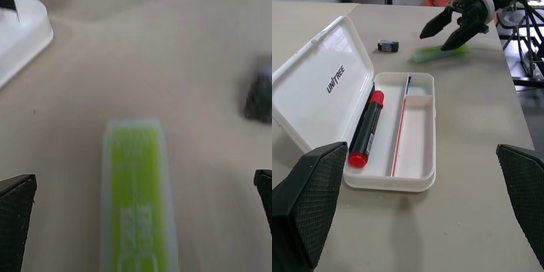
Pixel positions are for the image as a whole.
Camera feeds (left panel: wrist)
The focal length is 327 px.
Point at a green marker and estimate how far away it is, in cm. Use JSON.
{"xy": [138, 233], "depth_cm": 9.6}
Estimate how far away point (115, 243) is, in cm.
9.5
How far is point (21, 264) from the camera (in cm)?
8.4
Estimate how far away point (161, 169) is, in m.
0.109
